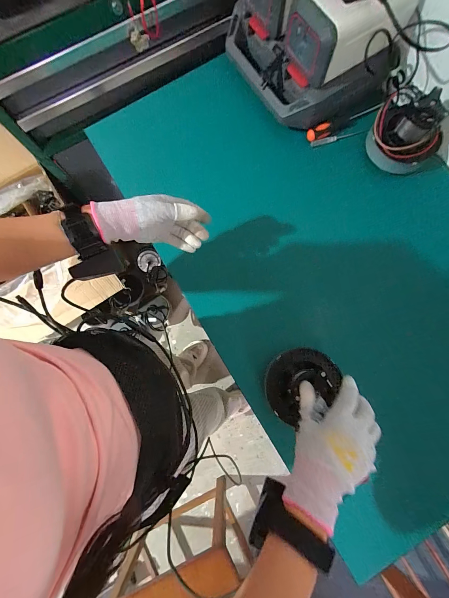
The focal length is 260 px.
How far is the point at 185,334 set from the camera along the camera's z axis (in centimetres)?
124.8

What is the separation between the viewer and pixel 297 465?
0.977 feet

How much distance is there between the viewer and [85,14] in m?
0.48

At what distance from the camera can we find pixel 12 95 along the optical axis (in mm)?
538

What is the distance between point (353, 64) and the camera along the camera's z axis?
1.582ft

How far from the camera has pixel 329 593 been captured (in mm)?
1151

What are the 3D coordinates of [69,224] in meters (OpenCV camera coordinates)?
(-0.193, -0.093, 0.331)

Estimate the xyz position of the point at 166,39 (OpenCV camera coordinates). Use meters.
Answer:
(-0.131, -0.590, 0.601)

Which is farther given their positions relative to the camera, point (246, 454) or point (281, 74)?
point (246, 454)

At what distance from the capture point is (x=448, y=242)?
496mm

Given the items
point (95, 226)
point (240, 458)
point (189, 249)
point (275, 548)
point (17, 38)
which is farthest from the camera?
point (240, 458)

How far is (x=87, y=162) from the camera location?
2.336ft

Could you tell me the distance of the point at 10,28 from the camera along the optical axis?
1.548 feet

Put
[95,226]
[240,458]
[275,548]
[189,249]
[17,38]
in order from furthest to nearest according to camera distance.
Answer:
1. [240,458]
2. [17,38]
3. [189,249]
4. [95,226]
5. [275,548]

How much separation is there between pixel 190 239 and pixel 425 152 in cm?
46.7

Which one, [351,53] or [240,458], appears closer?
[351,53]

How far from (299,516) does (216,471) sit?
1026mm

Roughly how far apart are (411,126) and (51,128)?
76.8 cm

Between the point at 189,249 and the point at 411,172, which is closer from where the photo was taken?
the point at 189,249

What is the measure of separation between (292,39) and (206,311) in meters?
0.52

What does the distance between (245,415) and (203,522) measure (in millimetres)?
452

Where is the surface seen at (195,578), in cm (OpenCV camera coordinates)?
(-7.6, 74.0, 70.0)

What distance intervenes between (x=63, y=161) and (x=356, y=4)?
0.70 m
